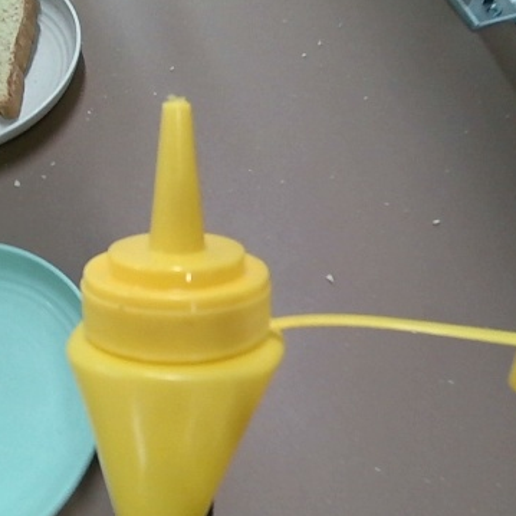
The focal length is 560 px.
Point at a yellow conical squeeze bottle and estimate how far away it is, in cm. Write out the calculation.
Location: (174, 352)
Opposite edges: (71, 339), (255, 406)
Apparent span = sqrt((255 - 71)^2 + (406 - 339)^2) = 196 px
Real span: about 3.7 cm
Distance = focal length * real span / apparent span = 560 * 3.7 / 196 = 10.6 cm
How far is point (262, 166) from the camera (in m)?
0.41
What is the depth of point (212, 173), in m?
0.40
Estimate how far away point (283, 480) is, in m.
0.32
